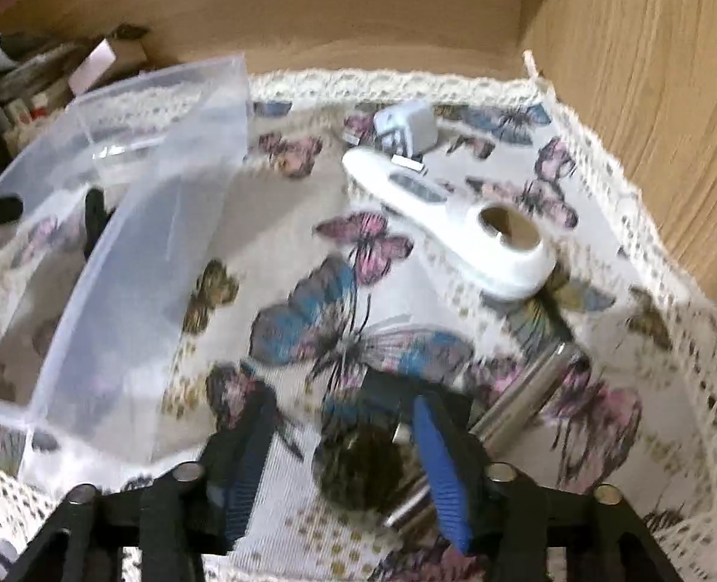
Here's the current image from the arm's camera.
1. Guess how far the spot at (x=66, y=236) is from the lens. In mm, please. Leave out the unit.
215
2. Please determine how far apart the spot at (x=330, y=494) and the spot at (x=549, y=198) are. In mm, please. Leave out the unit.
225
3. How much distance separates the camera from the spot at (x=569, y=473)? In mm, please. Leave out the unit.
109
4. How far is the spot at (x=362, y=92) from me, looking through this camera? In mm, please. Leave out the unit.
310
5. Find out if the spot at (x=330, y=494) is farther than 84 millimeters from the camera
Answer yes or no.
Yes
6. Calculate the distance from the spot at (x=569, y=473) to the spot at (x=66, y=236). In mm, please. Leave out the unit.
337
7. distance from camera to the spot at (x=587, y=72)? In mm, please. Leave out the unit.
206
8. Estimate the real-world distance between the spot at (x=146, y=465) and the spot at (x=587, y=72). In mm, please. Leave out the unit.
365
